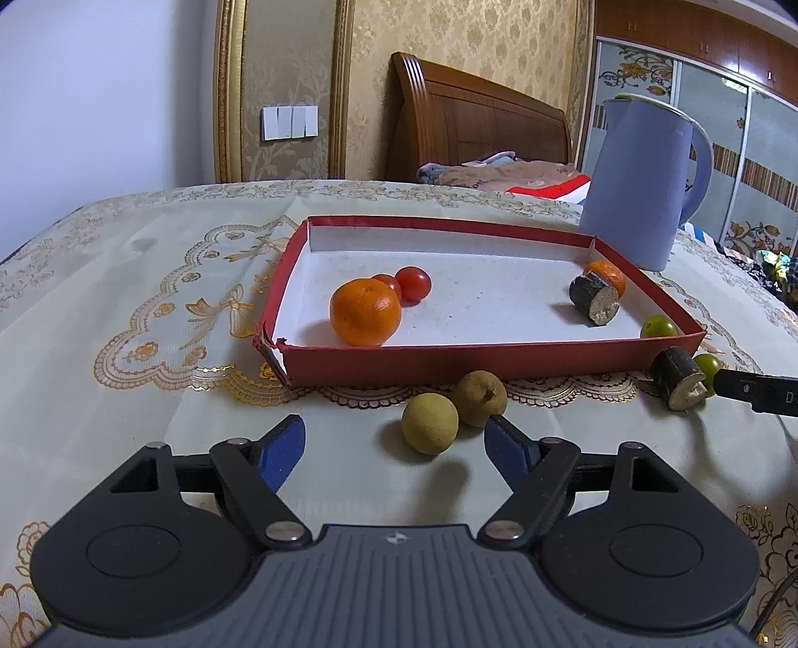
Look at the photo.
Comparing the bed headboard with the orange near column 364, row 309, the nearer to the camera is the orange.
In reality, the yellow fruit near column 430, row 414 is 0.03 m wide.
Of the two, the red tray and the yellow fruit near column 430, row 414, the one nearest the camera is the yellow fruit.
The distance separating the orange near column 364, row 309 and the bed headboard near column 455, row 117 is roughly 1.37 m.
